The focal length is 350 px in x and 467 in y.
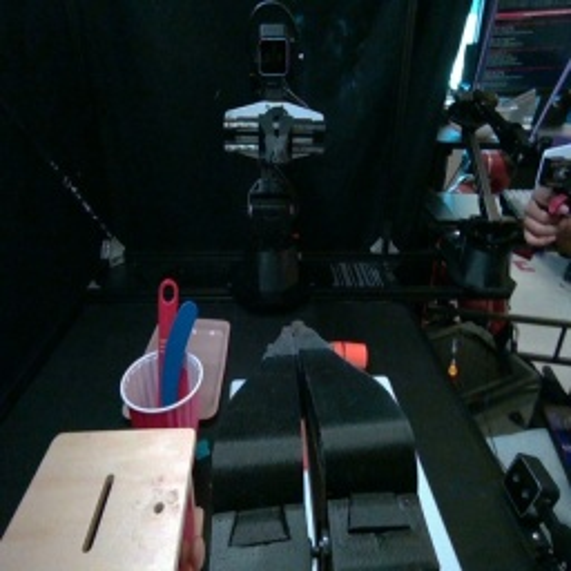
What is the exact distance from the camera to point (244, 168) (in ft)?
2.675

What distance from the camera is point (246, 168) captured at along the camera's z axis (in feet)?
2.674

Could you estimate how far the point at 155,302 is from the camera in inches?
28.04
